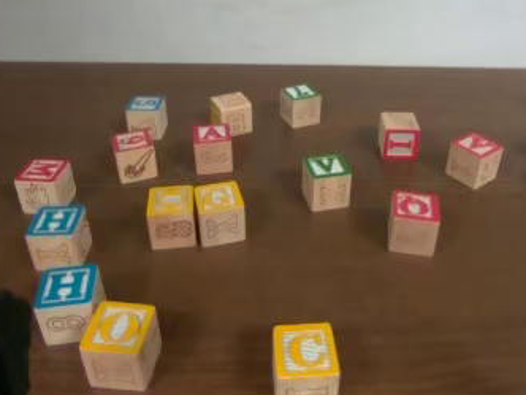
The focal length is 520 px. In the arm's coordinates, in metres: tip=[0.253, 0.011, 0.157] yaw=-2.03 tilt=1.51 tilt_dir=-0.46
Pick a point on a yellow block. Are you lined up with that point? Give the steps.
Yellow block: pixel (304, 340)
Spot straight below the gripper: below the image
Gap right in the image ≈ 0.013 m
Gap up in the image ≈ 0.101 m
Image right, in the arm's axes = (cos(yaw), sin(yaw)) = (cos(-2.03), sin(-2.03)) = (-0.443, -0.896)
Image up, in the arm's axes = (-sin(yaw), cos(yaw)) = (0.896, -0.443)
Move = gap right × image right + gap up × image up = 0.013 × (-0.443, -0.896) + 0.101 × (0.896, -0.443) = (0.085, -0.056) m
Target = tip + move = (0.253, 0.011) + (0.085, -0.056) = (0.338, -0.045) m
Distance to move = √(0.085² + (-0.056)²) = 0.102 m
Lined up (within 0.02 m)? 0.102 ≥ 0.02, so no
